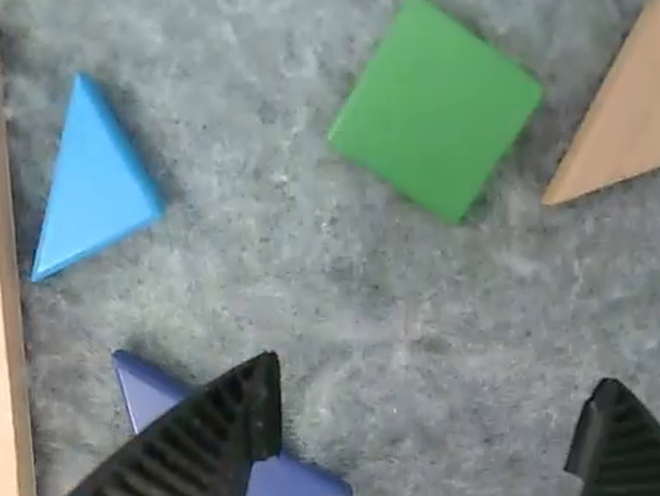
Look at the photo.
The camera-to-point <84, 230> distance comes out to 0.15 m.
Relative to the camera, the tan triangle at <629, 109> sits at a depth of 0.15 m.
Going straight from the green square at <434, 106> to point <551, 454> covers 0.10 m.
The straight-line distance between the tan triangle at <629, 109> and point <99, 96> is 0.12 m.
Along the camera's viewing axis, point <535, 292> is 0.17 m out.
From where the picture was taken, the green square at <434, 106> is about 0.15 m away.
